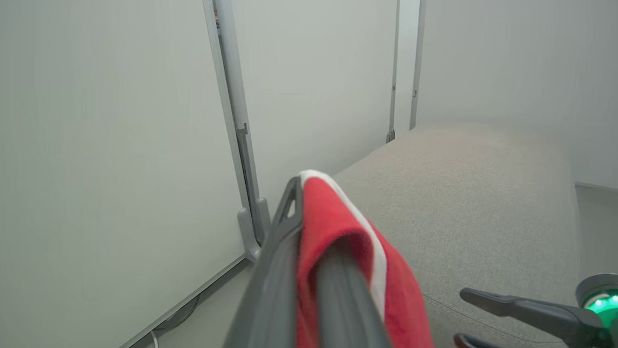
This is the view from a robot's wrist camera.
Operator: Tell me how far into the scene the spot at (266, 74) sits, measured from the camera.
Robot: 753 millimeters
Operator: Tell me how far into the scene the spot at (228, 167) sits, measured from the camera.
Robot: 726 millimeters
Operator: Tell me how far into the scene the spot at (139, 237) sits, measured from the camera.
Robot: 574 millimeters
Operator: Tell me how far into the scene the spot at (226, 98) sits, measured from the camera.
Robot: 677 millimeters
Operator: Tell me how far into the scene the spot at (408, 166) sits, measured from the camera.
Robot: 689 millimeters
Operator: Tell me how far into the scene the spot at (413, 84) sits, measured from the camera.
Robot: 1412 millimeters
